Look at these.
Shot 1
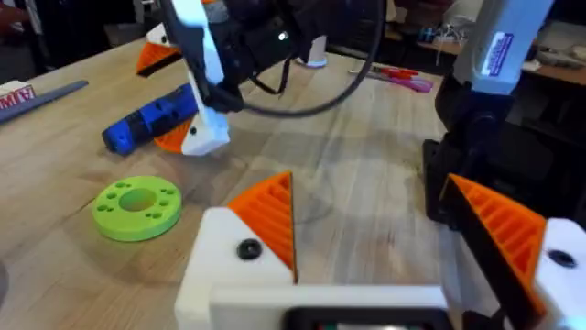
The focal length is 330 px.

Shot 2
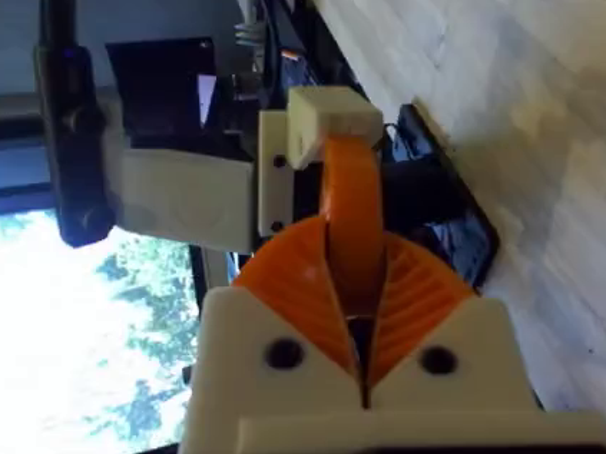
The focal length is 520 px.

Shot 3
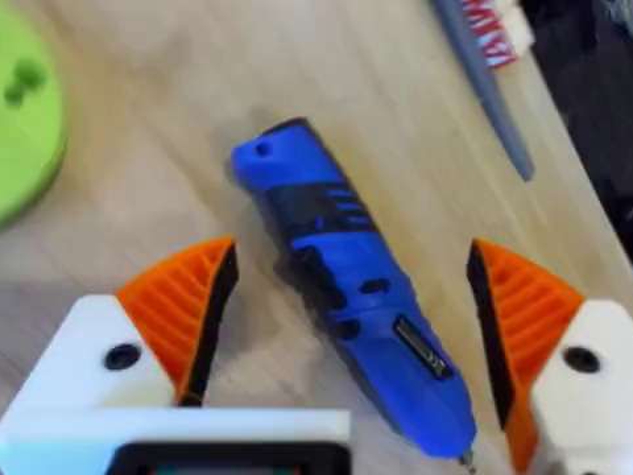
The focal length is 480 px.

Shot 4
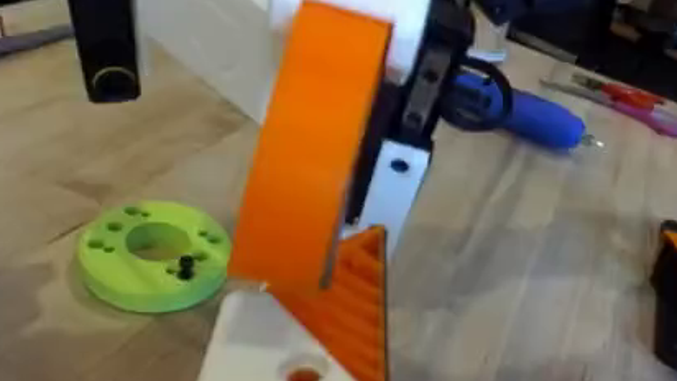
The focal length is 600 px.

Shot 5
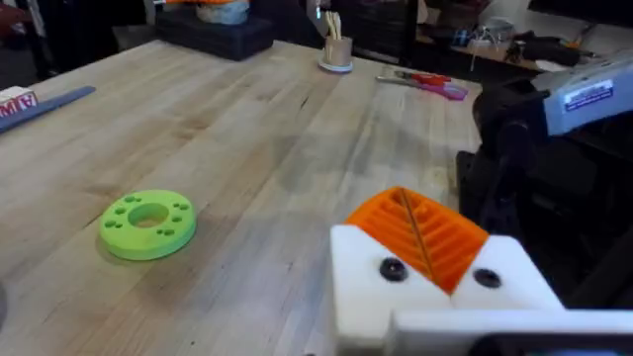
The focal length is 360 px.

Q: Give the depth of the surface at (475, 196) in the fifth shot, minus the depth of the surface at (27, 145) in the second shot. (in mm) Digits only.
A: -2598
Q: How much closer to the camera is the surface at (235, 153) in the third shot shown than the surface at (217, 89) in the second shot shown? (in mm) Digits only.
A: 1606
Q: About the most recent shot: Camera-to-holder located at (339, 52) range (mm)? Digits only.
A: 804
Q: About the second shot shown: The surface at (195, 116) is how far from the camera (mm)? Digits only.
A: 1955
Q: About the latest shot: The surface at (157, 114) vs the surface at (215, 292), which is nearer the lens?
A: surface at (215, 292)
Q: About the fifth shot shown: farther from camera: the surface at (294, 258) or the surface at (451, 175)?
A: surface at (451, 175)
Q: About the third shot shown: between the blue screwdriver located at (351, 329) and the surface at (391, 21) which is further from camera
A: surface at (391, 21)
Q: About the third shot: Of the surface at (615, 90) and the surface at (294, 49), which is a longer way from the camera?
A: surface at (615, 90)
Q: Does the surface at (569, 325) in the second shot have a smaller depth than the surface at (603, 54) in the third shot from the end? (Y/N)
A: Y
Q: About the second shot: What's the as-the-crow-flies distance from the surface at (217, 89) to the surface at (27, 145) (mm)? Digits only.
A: 1748
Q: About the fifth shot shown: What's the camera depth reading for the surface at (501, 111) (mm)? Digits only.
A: 402
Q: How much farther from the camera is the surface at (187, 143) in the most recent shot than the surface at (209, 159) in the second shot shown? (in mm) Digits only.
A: 185
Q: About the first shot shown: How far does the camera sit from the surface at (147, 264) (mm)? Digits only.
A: 321
